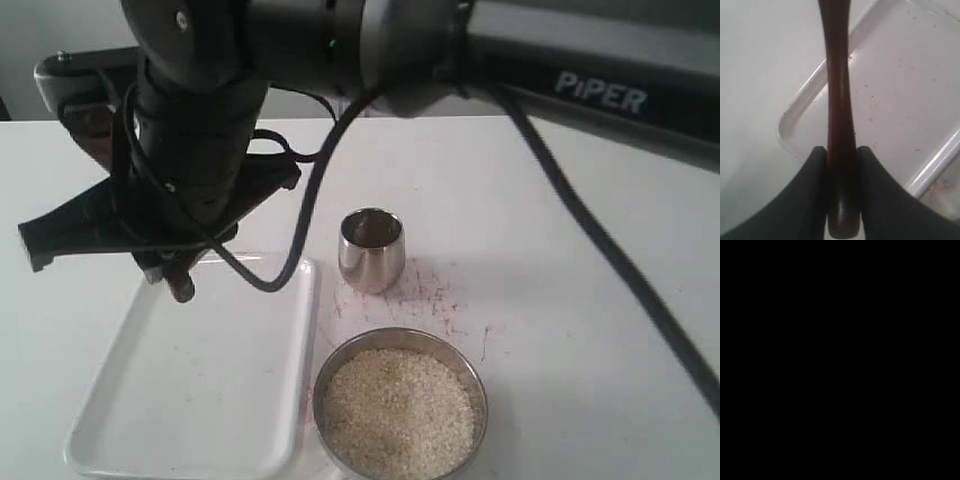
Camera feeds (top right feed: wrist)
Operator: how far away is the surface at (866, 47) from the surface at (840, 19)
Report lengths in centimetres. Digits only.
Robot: 24.2
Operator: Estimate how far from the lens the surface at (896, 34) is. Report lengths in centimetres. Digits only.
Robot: 32.2
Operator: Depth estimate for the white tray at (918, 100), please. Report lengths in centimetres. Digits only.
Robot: 30.8
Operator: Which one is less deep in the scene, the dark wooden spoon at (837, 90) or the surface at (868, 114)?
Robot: dark wooden spoon at (837, 90)
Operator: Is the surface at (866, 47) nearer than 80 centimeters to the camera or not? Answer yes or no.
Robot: Yes.
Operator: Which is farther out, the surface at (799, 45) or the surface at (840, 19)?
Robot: surface at (799, 45)
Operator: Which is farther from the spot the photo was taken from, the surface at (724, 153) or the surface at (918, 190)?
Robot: surface at (724, 153)
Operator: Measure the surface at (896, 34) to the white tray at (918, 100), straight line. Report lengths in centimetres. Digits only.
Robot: 9.2
